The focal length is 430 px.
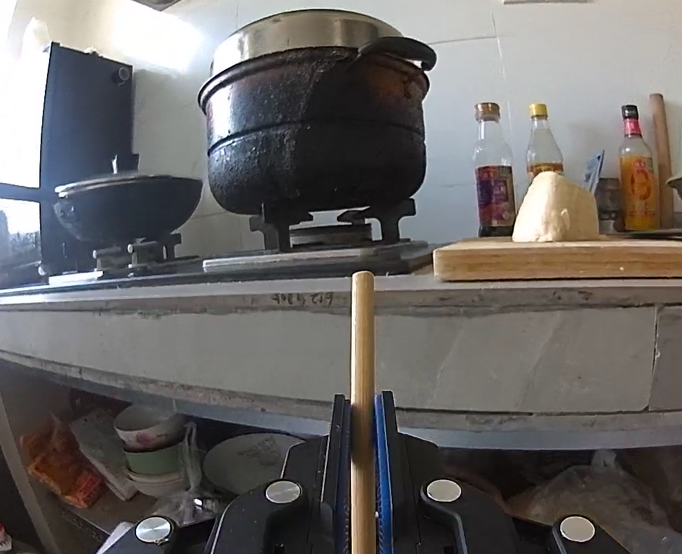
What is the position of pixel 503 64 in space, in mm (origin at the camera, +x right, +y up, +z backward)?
(294, 402, -680)

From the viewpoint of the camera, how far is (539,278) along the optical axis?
0.679ft

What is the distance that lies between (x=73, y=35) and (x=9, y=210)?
0.695 meters

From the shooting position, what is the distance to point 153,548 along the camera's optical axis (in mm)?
60

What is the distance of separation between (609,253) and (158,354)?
1.006ft

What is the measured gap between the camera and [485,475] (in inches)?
21.97

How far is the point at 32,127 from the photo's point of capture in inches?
31.41

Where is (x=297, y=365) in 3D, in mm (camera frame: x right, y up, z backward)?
(-26, -52, -247)

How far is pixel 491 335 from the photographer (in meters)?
0.202

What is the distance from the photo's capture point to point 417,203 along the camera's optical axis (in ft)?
2.546

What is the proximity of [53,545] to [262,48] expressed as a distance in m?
1.001

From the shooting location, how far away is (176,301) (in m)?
0.283

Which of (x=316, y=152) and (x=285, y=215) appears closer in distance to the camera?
(x=316, y=152)

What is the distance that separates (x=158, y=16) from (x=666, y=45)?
4.227ft

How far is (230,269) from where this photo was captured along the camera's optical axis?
41.6cm

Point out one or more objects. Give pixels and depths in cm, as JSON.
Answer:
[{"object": "single wooden chopstick", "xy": [361, 396], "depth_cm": 12.0}]

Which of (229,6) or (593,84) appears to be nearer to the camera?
(593,84)

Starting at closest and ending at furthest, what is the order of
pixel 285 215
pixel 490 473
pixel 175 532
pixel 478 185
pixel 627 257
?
pixel 175 532 < pixel 627 257 < pixel 285 215 < pixel 490 473 < pixel 478 185
